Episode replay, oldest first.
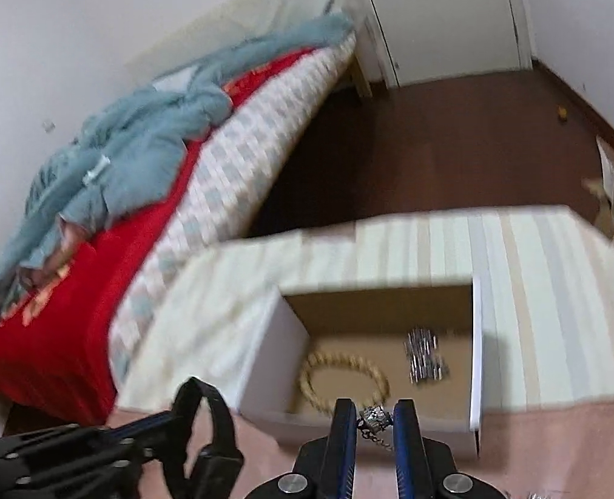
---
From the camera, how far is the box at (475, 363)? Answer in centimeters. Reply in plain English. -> In this image, the depth of the box at (475, 363) is roughly 21.2 cm.
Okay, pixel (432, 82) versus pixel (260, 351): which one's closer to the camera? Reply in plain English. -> Of pixel (260, 351) and pixel (432, 82), the one nearer the lens is pixel (260, 351).
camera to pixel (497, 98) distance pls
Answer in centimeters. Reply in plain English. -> Pixel (497, 98) sits 165.4 cm from the camera.
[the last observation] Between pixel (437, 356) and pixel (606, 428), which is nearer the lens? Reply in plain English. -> Between pixel (606, 428) and pixel (437, 356), the lens is nearest to pixel (606, 428).
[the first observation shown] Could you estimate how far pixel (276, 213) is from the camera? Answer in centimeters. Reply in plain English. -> Along the camera's viewing axis, pixel (276, 213) is 151.5 cm out.
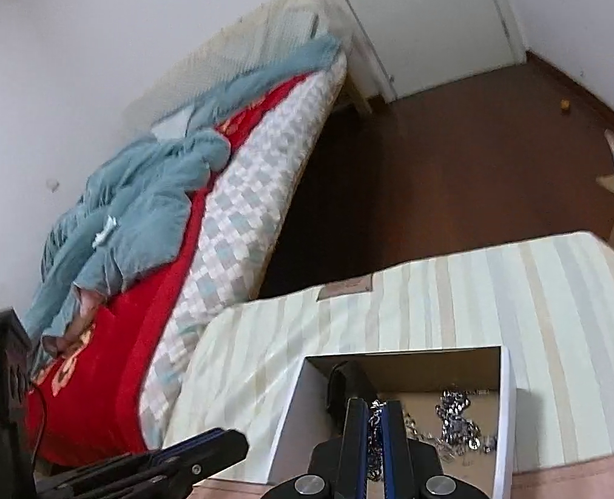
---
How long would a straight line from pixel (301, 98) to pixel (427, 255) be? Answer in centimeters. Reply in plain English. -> Straight-line distance, pixel (301, 98) to pixel (427, 255): 73.2 cm.
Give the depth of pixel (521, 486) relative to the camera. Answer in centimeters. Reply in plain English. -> Pixel (521, 486) has a depth from the camera of 20.2 cm.
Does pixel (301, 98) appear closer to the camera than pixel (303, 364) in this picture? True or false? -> False.
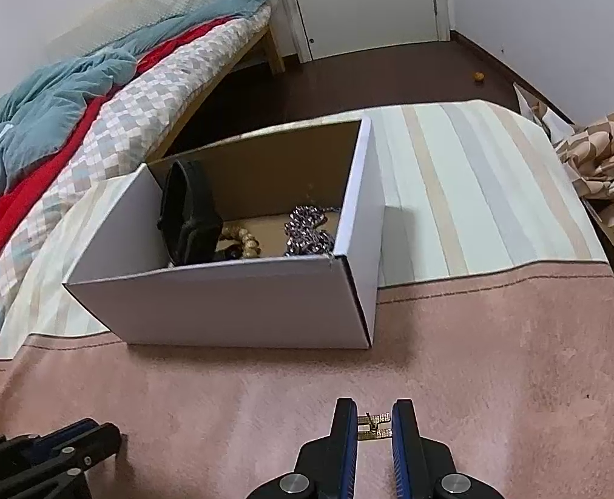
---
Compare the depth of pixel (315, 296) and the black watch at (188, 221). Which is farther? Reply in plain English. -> Given pixel (315, 296) and the black watch at (188, 221), the farther one from the lens is the black watch at (188, 221).
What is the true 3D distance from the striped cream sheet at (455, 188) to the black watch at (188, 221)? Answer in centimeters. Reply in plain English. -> Measured in 3D, the distance from the striped cream sheet at (455, 188) to the black watch at (188, 221) is 18.9 cm.
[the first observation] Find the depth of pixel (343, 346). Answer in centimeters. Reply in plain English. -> Pixel (343, 346) is at a depth of 35.1 cm.
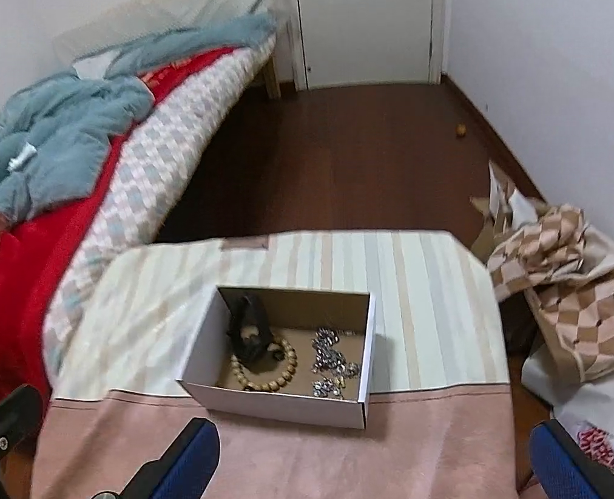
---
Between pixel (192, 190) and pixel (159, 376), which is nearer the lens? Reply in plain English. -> Looking at pixel (159, 376) and pixel (192, 190), what sits nearer the lens is pixel (159, 376).
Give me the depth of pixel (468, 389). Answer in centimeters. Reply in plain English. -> From the viewpoint of this photo, pixel (468, 389) is 34.5 cm away.
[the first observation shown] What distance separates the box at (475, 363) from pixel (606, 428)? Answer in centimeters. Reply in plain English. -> Measured point to point, the box at (475, 363) and pixel (606, 428) are 13.0 cm apart.
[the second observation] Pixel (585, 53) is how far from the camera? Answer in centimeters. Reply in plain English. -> Pixel (585, 53) sits 104.1 cm from the camera.
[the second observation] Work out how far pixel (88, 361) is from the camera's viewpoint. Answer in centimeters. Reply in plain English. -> In camera coordinates, pixel (88, 361) has a depth of 64.4 cm.
